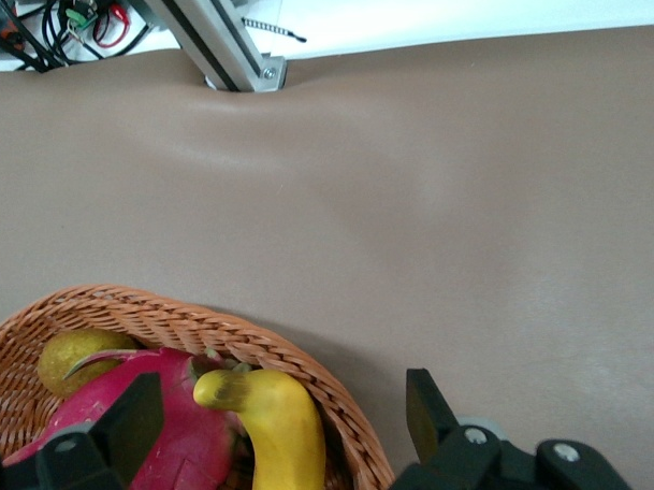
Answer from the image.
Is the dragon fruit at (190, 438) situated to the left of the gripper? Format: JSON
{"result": true}
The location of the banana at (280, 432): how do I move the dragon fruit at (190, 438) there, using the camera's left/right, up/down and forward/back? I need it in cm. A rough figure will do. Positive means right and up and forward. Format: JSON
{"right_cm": 5, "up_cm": 0, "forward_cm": 0}
